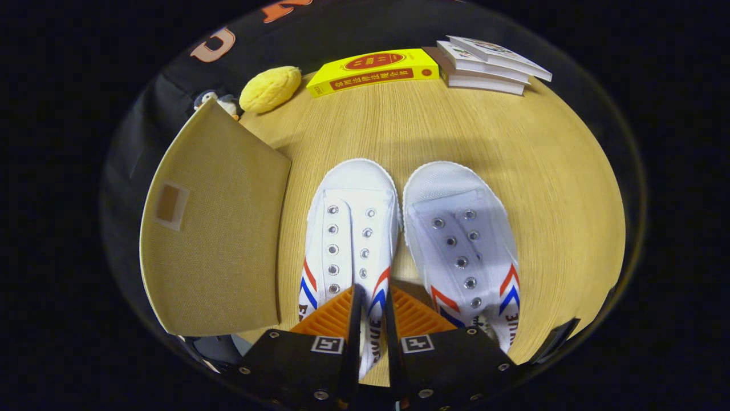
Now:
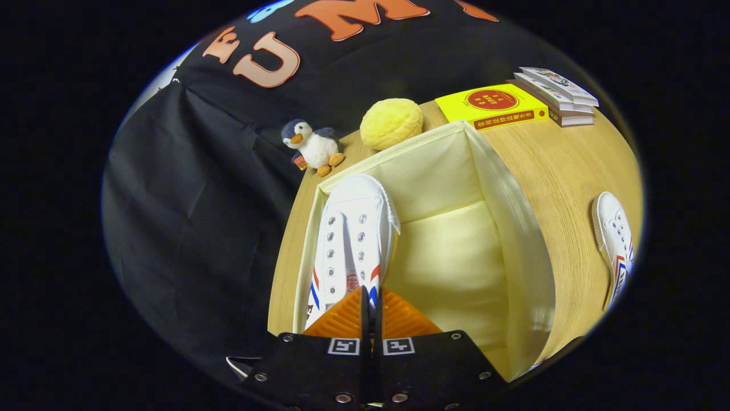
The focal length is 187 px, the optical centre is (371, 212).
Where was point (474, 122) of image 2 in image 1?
[331, 82]
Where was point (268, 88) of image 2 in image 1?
[209, 62]
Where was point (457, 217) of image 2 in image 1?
hidden
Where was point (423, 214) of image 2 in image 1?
hidden
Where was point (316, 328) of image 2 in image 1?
on the gripper
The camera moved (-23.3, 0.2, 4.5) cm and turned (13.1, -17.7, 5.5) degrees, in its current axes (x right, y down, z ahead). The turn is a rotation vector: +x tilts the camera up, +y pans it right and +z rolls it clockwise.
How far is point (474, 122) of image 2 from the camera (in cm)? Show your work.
Same point in image 1: (331, 82)
Lens distortion: too large to triangulate
Estimated depth ≈ 31.6 cm
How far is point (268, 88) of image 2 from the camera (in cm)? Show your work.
Same point in image 1: (209, 62)
Lens distortion: too large to triangulate
Estimated depth ≈ 56.2 cm
